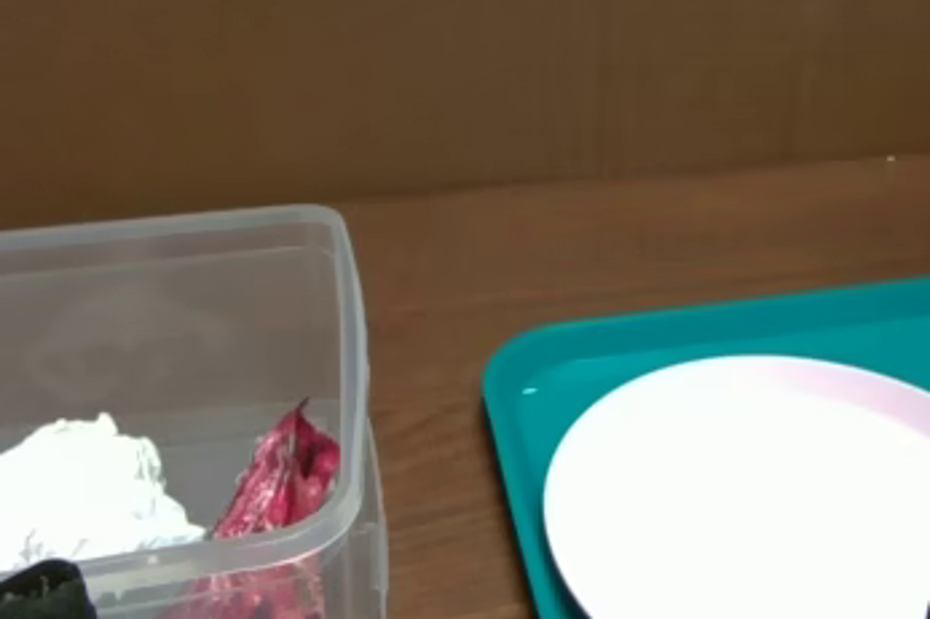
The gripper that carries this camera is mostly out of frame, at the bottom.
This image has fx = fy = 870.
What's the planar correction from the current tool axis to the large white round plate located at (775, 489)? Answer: 0.103 m to the right, 0.143 m down
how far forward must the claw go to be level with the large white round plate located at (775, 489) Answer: 0.203 m
